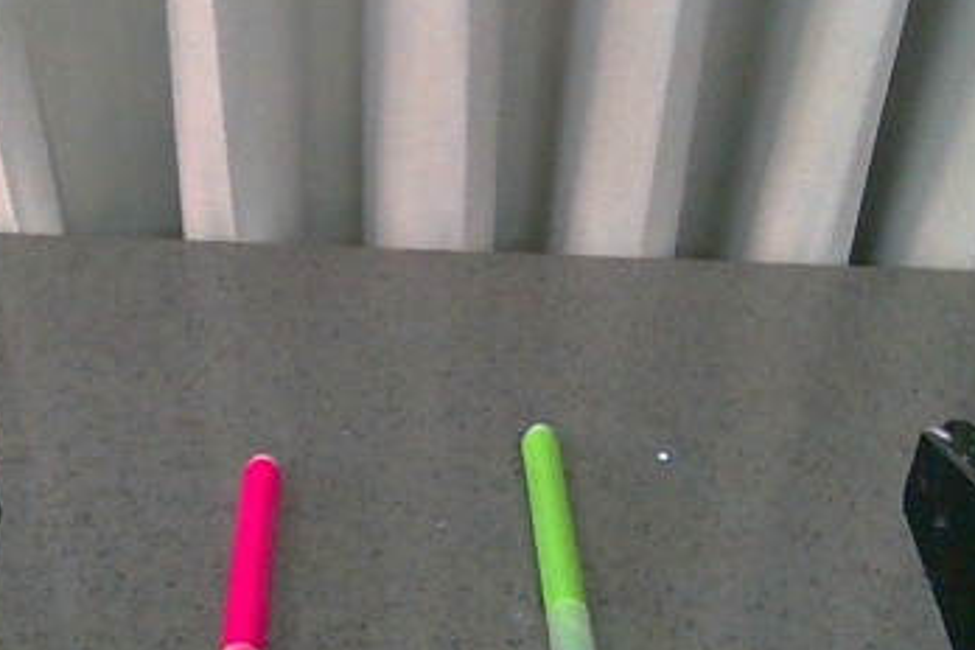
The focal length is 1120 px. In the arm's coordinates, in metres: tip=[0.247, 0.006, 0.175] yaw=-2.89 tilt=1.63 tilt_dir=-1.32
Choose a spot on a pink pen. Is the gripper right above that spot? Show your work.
Pink pen: pixel (247, 603)
Spot straight below the gripper: below the picture
Error right in the picture ≈ -0.049 m
Error up in the picture ≈ 0.215 m
Picture right, in the arm's axes = (cos(yaw), sin(yaw)) = (cos(-2.89), sin(-2.89)) = (-0.969, -0.249)
Picture up, in the arm's axes = (-sin(yaw), cos(yaw)) = (0.249, -0.969)
Move = error right × picture right + error up × picture up = -0.049 × (-0.969, -0.249) + 0.215 × (0.249, -0.969) = (0.101, -0.196) m
Target = tip + move = (0.247, 0.006) + (0.101, -0.196) = (0.348, -0.190) m
Distance to move = √(0.101² + (-0.196)²) = 0.220 m
Lined up (within 0.02 m)? 0.220 ≥ 0.02, so no
